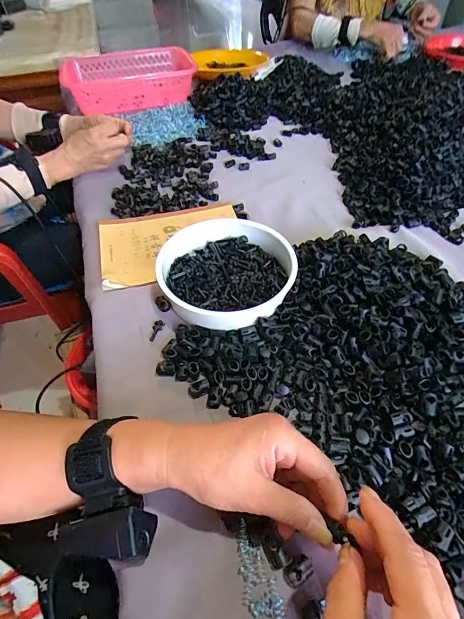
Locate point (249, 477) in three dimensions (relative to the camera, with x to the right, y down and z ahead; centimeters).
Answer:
(1.2, 11.3, 23.7)

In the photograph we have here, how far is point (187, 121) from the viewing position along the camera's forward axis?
2.487 ft

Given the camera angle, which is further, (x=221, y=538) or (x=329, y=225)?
(x=329, y=225)

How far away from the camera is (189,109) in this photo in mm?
774

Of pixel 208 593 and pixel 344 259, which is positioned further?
pixel 344 259

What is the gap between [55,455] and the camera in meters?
0.274

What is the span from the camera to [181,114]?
770 mm

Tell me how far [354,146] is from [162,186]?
0.371 m

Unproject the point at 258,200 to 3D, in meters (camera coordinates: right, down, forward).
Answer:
(0.046, -0.187, 0.604)

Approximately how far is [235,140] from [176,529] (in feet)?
2.201

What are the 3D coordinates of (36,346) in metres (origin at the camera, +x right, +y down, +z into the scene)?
(-0.595, 0.113, 1.076)

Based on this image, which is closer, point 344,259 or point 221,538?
point 221,538

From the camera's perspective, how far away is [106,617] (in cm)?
32.6

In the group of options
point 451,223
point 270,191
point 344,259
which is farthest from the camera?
point 270,191

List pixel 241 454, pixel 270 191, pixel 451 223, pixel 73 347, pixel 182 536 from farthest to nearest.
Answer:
pixel 73 347, pixel 270 191, pixel 451 223, pixel 182 536, pixel 241 454

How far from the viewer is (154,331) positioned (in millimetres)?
406

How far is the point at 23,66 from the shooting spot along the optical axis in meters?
1.228

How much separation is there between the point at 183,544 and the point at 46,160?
1.972 ft

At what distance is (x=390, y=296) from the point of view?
1.254 feet

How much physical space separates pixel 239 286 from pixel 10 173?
0.433m

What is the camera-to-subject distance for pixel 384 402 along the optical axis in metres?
0.331

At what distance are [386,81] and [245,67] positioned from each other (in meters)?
0.344

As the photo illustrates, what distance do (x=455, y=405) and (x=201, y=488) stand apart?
256 millimetres
